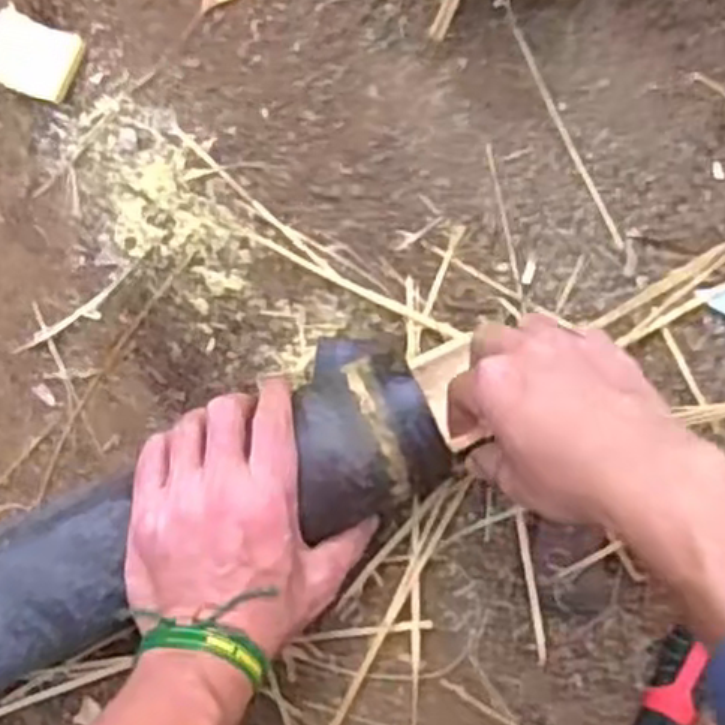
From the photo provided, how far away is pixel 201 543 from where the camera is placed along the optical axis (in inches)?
20.17

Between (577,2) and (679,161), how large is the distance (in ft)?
0.386

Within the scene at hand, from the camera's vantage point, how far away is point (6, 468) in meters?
0.628

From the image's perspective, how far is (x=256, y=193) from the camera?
2.095 feet

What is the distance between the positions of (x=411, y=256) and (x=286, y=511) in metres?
0.189

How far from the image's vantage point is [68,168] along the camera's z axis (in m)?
0.644

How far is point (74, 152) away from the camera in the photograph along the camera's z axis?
64.5cm

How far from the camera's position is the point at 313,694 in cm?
60.9

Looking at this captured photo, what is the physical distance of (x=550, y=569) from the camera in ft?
1.966

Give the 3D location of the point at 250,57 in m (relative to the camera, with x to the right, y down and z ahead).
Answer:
(-0.071, -0.193, 0.650)

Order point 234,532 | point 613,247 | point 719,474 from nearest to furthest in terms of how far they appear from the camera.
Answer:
point 719,474, point 234,532, point 613,247

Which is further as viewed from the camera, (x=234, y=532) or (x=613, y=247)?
(x=613, y=247)

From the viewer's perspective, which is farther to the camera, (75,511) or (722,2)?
(722,2)

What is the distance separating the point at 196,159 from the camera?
64.0cm

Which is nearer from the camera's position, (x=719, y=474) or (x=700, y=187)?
(x=719, y=474)

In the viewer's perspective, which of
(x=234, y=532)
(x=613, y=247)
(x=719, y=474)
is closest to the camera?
(x=719, y=474)

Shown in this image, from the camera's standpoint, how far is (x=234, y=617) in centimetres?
50.6

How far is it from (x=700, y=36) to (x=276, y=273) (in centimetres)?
29.3

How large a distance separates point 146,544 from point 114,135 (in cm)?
27.2

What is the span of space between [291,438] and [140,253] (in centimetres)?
17.6

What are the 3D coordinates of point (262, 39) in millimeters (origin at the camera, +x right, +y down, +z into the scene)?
(-63, -206, 652)

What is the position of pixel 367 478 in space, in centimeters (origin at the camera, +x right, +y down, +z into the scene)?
(0.2, 6.0, 54.4)

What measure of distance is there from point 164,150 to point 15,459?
212 mm
